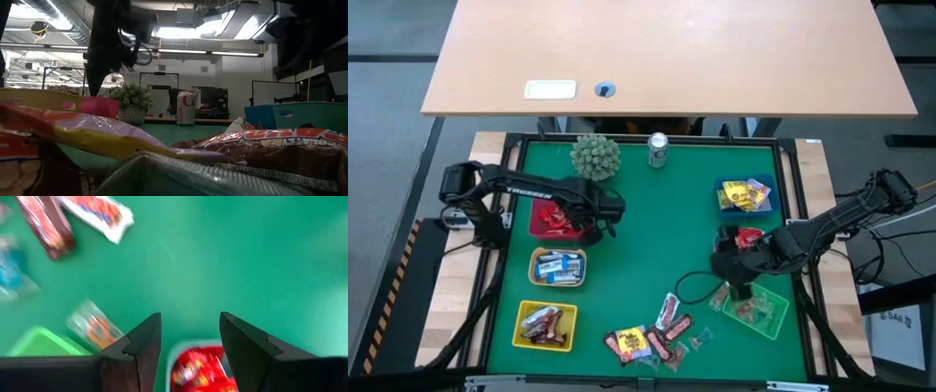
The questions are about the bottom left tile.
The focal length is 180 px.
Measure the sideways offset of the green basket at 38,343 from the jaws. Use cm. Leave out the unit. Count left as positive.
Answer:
13
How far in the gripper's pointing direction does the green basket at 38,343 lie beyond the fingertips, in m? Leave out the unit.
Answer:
0.03
